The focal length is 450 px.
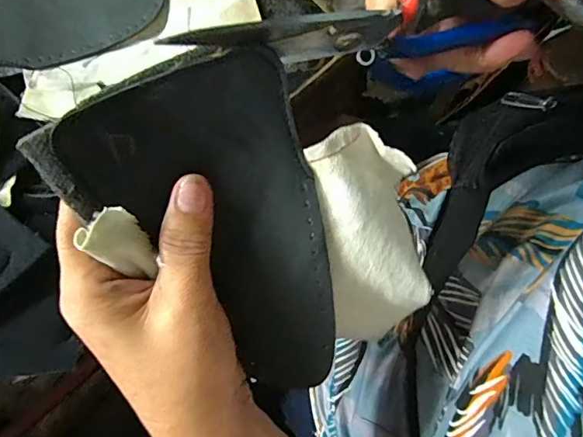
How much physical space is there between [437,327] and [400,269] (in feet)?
0.28

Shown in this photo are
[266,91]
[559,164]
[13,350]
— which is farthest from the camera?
[559,164]

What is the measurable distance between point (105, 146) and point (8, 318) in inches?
5.97

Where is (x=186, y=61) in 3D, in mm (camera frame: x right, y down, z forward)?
(-39, -58, 171)

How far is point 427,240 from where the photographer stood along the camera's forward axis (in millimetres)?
312

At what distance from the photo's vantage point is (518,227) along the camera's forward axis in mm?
278

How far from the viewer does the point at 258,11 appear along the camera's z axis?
316 millimetres

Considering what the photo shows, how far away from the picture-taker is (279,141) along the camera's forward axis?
196 mm

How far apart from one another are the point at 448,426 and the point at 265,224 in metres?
0.14

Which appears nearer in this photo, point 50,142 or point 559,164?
point 50,142

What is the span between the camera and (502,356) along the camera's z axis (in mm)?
223

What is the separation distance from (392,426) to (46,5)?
1.226 feet

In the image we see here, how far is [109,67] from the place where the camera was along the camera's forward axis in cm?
31.6

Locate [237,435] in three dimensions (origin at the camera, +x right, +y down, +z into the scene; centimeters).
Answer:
(-2.4, 9.5, 19.9)

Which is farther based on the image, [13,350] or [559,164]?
[559,164]

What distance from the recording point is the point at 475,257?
0.912 ft

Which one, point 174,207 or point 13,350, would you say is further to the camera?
point 13,350

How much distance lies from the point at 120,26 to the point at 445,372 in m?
0.31

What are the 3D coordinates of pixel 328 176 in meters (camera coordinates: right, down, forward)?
(0.016, -0.018, 0.199)

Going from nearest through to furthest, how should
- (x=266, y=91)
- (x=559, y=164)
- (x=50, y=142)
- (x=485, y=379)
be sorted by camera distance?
1. (x=50, y=142)
2. (x=266, y=91)
3. (x=485, y=379)
4. (x=559, y=164)

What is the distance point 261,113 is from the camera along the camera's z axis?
189mm

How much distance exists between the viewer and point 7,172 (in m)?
0.27
